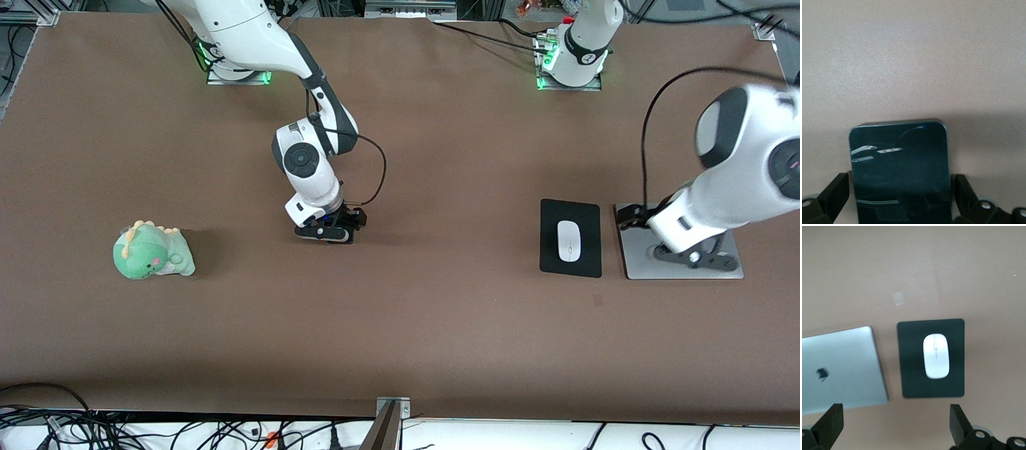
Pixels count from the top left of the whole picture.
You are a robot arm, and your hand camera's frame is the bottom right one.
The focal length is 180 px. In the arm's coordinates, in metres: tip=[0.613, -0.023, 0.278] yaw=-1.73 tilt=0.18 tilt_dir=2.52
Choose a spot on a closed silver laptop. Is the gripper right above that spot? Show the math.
Closed silver laptop: pixel (825, 368)
Where the gripper would land: (913, 335)
Gap right in the image: about -0.231 m
Gap up in the image: about -0.084 m
Image right, in the arm's axes = (cos(yaw), sin(yaw)) = (cos(-1.73), sin(-1.73)) = (-0.159, -0.987)
Image up, in the arm's axes = (-sin(yaw), cos(yaw)) = (0.987, -0.159)
Move = gap right * image right + gap up * image up = -0.231 * (-0.159, -0.987) + (-0.084) * (0.987, -0.159) = (-0.046, 0.241) m
Target = tip + move = (0.613, -0.023) + (-0.046, 0.241) = (0.567, 0.218) m
Distance to move = sqrt((-0.046)^2 + 0.241^2) = 0.245 m
Lined up (within 0.02 m)? 0.245 >= 0.02, so no
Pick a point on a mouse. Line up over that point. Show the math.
Mouse: pixel (936, 356)
Where the gripper would land: (913, 335)
Gap right in the image: about 0.056 m
Gap up in the image: about -0.052 m
Image right, in the arm's axes = (cos(yaw), sin(yaw)) = (cos(-1.73), sin(-1.73)) = (-0.159, -0.987)
Image up, in the arm's axes = (-sin(yaw), cos(yaw)) = (0.987, -0.159)
Move = gap right * image right + gap up * image up = 0.056 * (-0.159, -0.987) + (-0.052) * (0.987, -0.159) = (-0.060, -0.047) m
Target = tip + move = (0.613, -0.023) + (-0.060, -0.047) = (0.553, -0.070) m
Distance to move = sqrt((-0.060)^2 + (-0.047)^2) = 0.076 m
Already lined up (within 0.02 m)? 0.076 >= 0.02, so no
